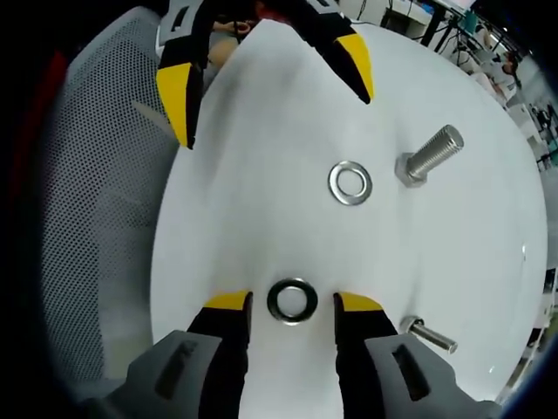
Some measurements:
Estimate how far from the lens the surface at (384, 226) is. approx. 12.9 centimetres
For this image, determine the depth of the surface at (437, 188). approx. 13.3 centimetres
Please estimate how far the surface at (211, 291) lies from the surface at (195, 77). approx. 14.2 centimetres
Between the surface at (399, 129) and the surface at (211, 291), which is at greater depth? the surface at (399, 129)
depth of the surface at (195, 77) approx. 6.8 centimetres
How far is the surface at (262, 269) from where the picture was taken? approx. 12.7 centimetres
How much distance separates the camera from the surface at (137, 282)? approx. 15.2 centimetres
